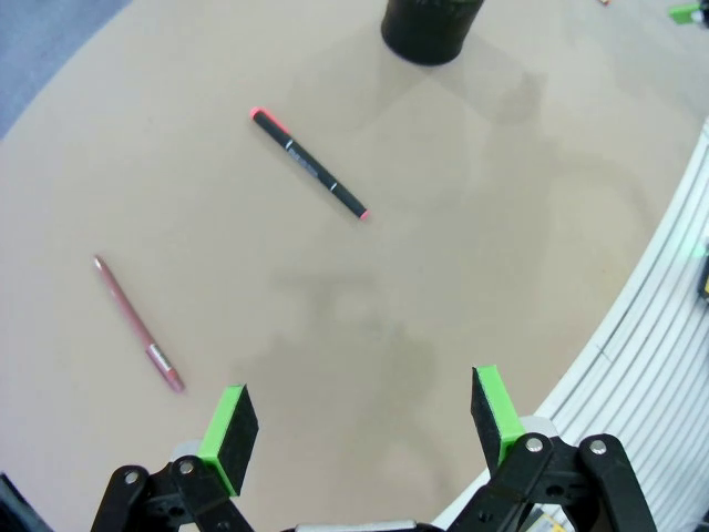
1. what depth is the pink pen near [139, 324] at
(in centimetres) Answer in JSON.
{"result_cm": 30.7}
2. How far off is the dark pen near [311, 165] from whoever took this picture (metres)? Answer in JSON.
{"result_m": 0.321}
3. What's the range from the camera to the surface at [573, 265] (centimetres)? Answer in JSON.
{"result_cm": 33.7}
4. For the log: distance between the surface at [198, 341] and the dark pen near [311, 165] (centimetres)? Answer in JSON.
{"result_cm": 17.3}
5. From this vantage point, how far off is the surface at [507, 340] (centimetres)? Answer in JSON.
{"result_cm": 32.8}
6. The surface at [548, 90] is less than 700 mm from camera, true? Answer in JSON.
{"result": true}
